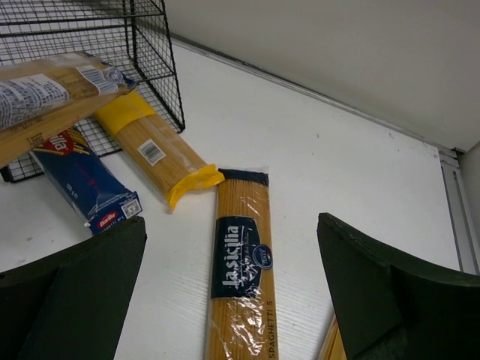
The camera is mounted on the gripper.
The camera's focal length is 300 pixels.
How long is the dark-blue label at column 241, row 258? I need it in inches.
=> 3.9
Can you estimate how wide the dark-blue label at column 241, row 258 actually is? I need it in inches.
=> 2.8
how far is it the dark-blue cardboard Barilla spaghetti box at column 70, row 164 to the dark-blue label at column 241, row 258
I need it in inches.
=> 9.0
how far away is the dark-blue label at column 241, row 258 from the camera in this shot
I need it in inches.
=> 13.7
